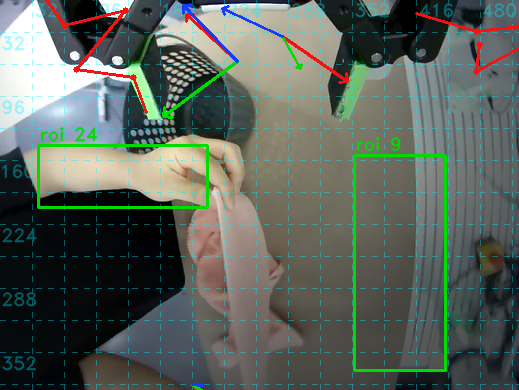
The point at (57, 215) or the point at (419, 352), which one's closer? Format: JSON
{"estimate": "point at (57, 215)"}
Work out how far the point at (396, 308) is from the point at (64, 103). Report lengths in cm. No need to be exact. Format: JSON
{"estimate_cm": 272}
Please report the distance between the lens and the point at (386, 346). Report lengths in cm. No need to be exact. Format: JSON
{"estimate_cm": 65}
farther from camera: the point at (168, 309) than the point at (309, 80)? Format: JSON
{"estimate": true}
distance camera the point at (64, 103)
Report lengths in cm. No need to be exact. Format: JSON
{"estimate_cm": 209}
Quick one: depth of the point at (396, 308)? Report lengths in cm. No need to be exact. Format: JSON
{"estimate_cm": 62}
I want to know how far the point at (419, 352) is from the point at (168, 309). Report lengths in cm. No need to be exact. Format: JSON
{"estimate_cm": 176}
